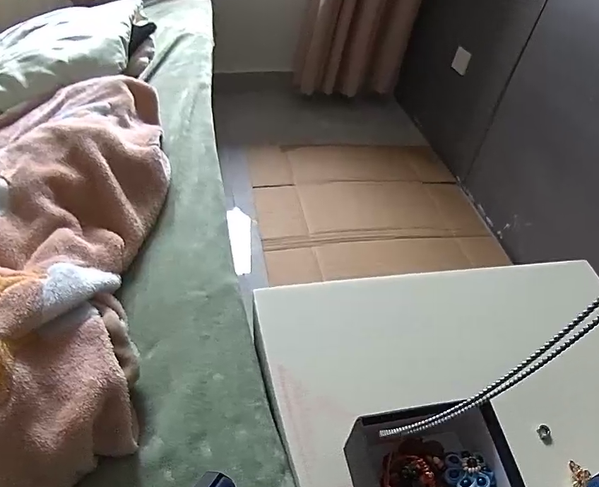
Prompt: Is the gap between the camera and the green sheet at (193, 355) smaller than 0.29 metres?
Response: Nope.

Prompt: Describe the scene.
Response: A bedroom is seen from above, with a bed on the left covered in green fabric, a pinkish-brown blanket and a pillow. At the lower right is a white surface holding an open dark box of colorful jewelry-like items, a beaded strand and a few small trinkets. Flattened cardboard lies on the floor beyond it, near a curtain and a dark wall.

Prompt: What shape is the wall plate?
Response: Roughly rectangular

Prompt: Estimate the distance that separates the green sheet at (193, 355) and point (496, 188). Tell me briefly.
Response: Going straight from the green sheet at (193, 355) to point (496, 188) covers 1.13 metres.

